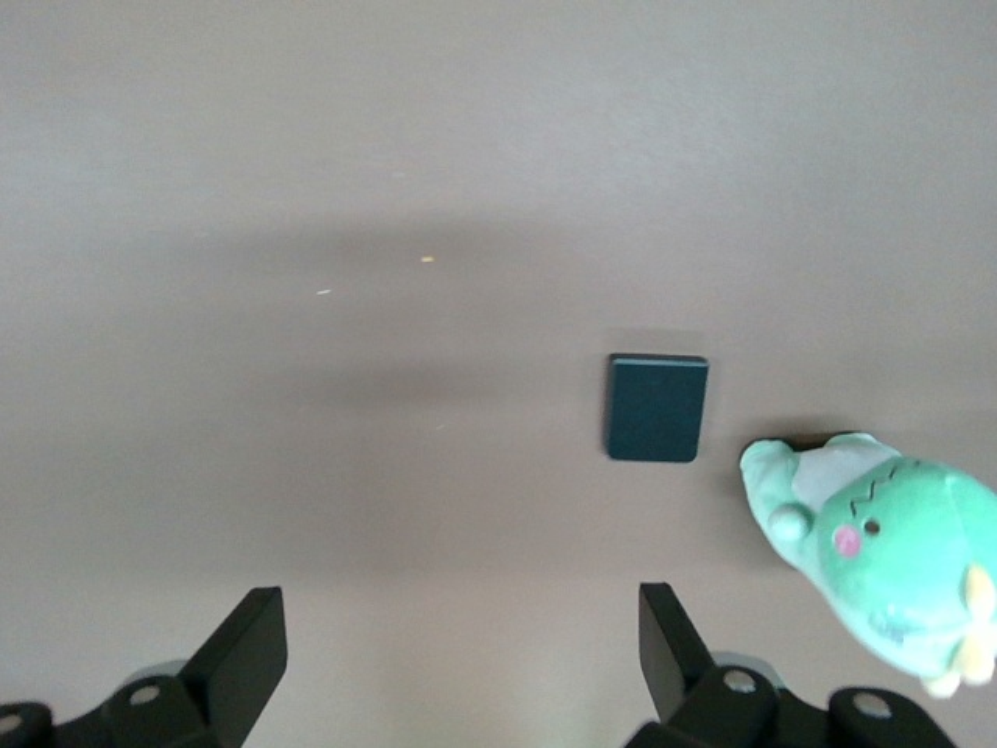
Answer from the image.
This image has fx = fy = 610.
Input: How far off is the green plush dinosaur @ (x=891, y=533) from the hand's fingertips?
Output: I'd put it at 10.5 in.
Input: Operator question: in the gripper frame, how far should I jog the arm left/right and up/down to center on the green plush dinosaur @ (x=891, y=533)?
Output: It's 8.6 in to the right and 1.6 in down in the gripper's frame.
